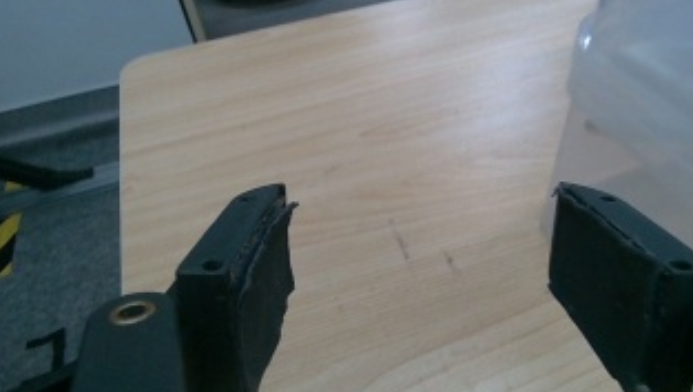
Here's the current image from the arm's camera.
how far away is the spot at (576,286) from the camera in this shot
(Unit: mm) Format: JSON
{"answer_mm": 91}
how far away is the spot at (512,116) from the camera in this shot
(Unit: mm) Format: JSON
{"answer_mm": 333}
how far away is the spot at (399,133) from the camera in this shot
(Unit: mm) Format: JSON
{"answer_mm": 329}
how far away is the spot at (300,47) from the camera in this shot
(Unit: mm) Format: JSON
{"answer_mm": 417}
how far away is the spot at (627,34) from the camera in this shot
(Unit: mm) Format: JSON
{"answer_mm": 170}
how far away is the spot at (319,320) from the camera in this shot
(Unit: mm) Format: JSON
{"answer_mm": 237}
